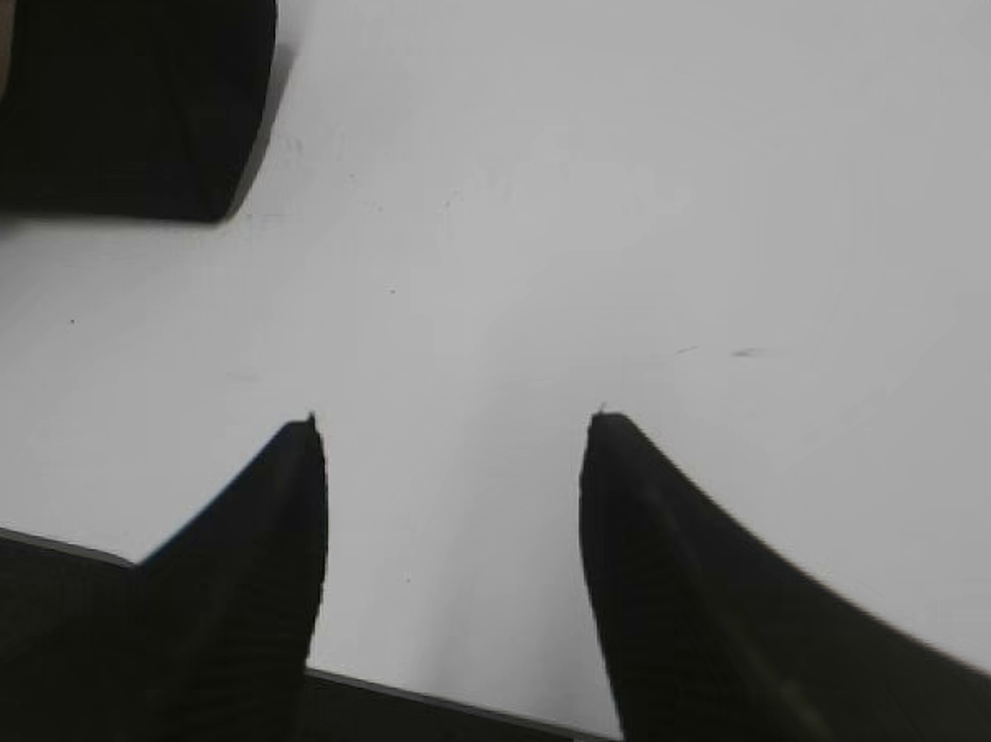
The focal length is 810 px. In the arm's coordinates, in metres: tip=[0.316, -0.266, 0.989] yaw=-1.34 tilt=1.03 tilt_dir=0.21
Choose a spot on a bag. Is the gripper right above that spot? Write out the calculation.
Bag: pixel (117, 81)
Going straight down, the gripper lands at: (430, 721)
Offset right in the picture: about -0.144 m
Offset up in the picture: about 0.252 m
Picture right, in the arm's axes = (cos(yaw), sin(yaw)) = (cos(-1.34), sin(-1.34)) = (0.229, -0.973)
Picture up, in the arm's axes = (-sin(yaw), cos(yaw)) = (0.973, 0.229)
Move = offset right * picture right + offset up * picture up = -0.144 * (0.229, -0.973) + 0.252 * (0.973, 0.229) = (0.212, 0.198) m
Goal = tip + move = (0.316, -0.266) + (0.212, 0.198) = (0.528, -0.068) m
Length of the move = sqrt(0.212^2 + 0.198^2) = 0.290 m
Lined up (within 0.02 m)? 0.290 >= 0.02, so no
